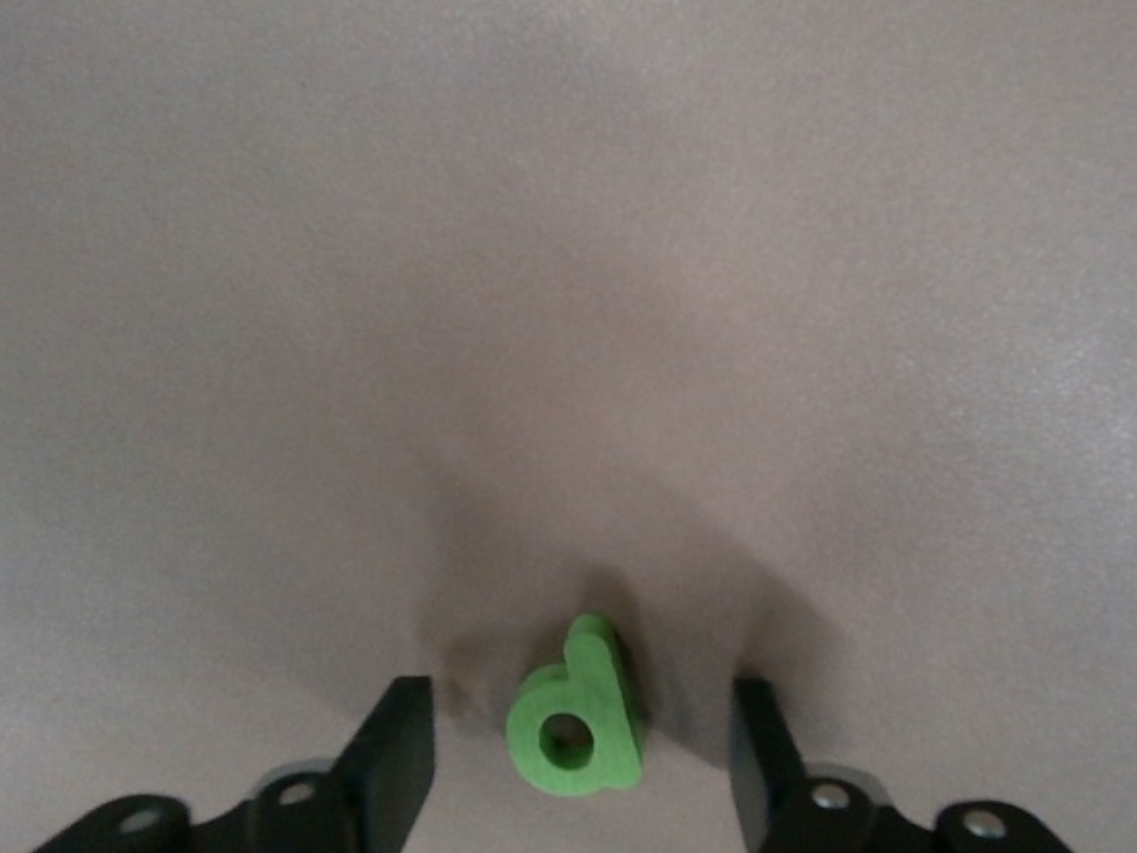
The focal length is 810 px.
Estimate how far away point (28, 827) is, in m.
0.18
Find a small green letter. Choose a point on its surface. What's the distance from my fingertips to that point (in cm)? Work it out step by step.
Where the fingertips would meet: pixel (578, 746), depth ≈ 16.4 cm
Small green letter: pixel (573, 733), depth ≈ 15.3 cm
Ahead = object depth - fingertip depth = 15.3 - 16.4 = -1.1 cm
Right of the fingertips ≈ 0.0 cm
Down from the fingertips ≈ -0.7 cm
Total distance = sqrt(ahead^2 + right^2 + down^2) = sqrt((-1.1)^2 + 0.0^2 + (-0.7)^2) = 1.3 cm
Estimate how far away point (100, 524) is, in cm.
15.7
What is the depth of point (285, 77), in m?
0.13
